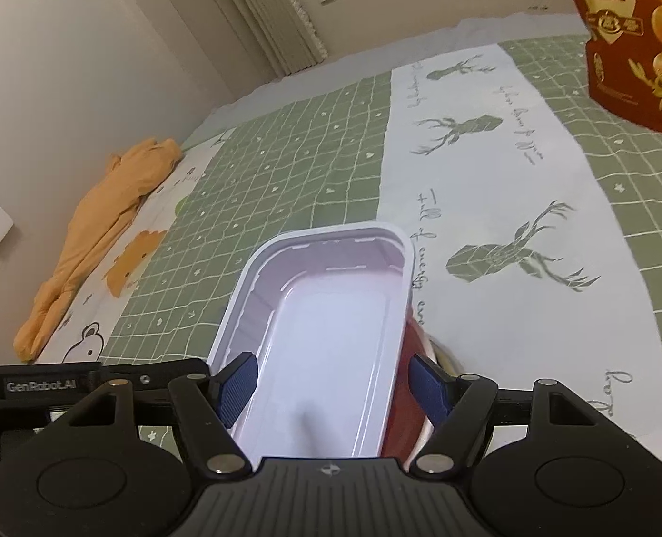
Between the tray at pixel <326, 334> and the orange garment at pixel <98, 230>, how far is it? Measure in mm. Leave out the unit.

1068

Find the distance between the point at <79, 486> and the point at <440, 209>. Measure in mm. Leave out the unit.

438

the depth at the orange garment at pixel <98, 230>? Measure in mm. Leave out the unit.

950

